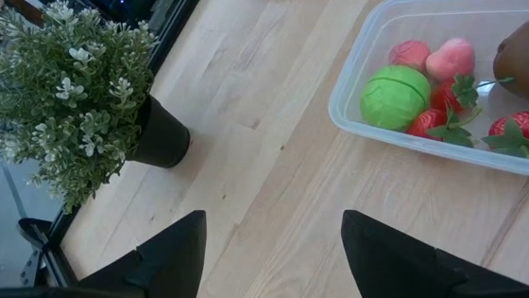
how far r the fingers from the brown oval toy fruit seen at [525, 57]
[mm]
=> 200 mm.
